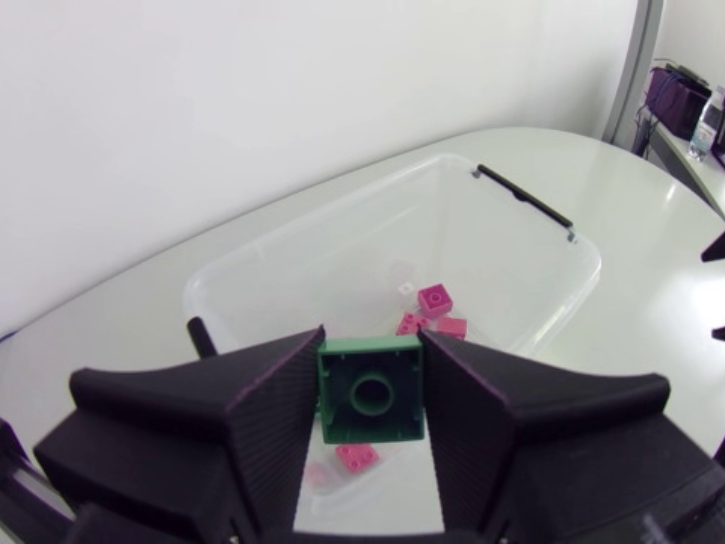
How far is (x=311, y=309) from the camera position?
320mm

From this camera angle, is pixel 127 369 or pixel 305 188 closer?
pixel 127 369

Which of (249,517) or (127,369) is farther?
(127,369)

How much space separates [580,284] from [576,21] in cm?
95.4

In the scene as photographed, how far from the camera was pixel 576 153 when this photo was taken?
2.146ft

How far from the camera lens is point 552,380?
0.052m

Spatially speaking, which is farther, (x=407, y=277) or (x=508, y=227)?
(x=407, y=277)

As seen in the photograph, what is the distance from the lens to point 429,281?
432mm

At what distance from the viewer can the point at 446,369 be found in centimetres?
7.5

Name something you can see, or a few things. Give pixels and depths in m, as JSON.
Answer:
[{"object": "green brick", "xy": [372, 387], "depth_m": 0.102}]

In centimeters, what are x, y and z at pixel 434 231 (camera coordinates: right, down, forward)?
(7.9, -4.4, 37.1)

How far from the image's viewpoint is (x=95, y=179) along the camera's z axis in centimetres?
36.5

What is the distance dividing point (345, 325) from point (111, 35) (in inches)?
18.09

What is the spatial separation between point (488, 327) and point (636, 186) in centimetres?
56.1

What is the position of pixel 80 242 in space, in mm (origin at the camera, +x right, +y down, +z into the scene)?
(-444, -36, 403)

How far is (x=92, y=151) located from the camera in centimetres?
33.9

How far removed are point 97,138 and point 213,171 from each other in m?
0.193

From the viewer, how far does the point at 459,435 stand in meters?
0.064
